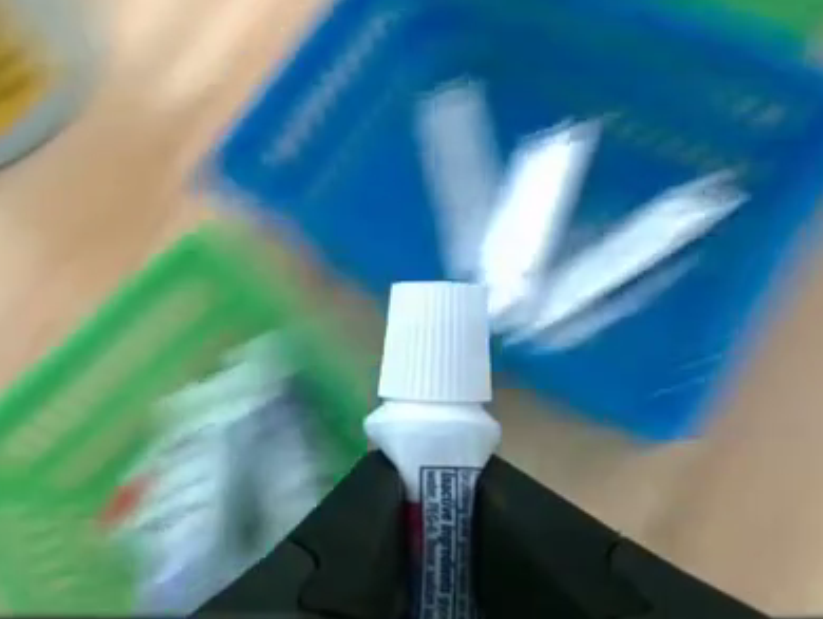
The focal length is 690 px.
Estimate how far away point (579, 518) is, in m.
0.080
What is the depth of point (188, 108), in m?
0.283
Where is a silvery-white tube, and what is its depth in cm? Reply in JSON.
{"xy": [431, 427], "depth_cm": 9.8}
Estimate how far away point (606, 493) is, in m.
0.216
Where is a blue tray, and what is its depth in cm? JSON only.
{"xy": [716, 102], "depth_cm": 20.0}
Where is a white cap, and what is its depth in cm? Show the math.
Position in the image: (435, 355)
Edge pixels: (385, 342), (488, 342)
Size in pixels = 488 - 385 = 103 px
Actual size ~ 1.6 cm
Depth = focal length * actual size / size in pixels = 690 * 1.6 / 103 = 10.7 cm
